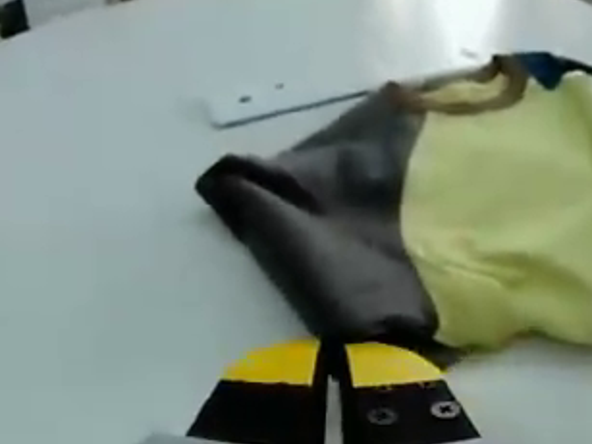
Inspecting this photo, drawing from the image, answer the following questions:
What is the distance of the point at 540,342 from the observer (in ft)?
0.476

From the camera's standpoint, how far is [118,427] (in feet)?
0.461

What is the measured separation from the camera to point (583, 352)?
0.138 meters

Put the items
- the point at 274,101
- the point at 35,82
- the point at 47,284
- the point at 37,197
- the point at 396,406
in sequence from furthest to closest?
1. the point at 35,82
2. the point at 274,101
3. the point at 37,197
4. the point at 47,284
5. the point at 396,406

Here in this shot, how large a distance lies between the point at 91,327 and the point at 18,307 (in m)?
0.055

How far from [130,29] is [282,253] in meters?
0.518

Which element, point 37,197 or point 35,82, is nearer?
point 37,197

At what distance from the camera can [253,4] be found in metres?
0.547

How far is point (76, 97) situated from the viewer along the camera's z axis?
0.368 meters

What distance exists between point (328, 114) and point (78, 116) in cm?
23.4

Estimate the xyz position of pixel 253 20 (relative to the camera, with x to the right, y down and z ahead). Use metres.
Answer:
(-0.059, -0.261, 0.488)

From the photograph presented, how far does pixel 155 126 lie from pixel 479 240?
0.251 m

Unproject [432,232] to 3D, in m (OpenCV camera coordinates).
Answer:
(0.061, 0.006, 0.176)

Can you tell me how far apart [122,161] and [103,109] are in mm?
104

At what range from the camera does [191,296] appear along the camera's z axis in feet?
0.617

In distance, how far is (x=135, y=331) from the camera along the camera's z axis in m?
0.175

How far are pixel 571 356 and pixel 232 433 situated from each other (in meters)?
0.144

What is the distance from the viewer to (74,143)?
0.300 metres

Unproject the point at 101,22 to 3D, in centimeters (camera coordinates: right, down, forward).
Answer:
(-35.1, -33.6, 59.8)

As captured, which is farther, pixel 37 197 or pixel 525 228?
pixel 37 197

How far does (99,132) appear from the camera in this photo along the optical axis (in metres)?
0.309

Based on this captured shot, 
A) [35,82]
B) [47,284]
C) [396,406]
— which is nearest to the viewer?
[396,406]

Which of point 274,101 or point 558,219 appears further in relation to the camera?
point 274,101
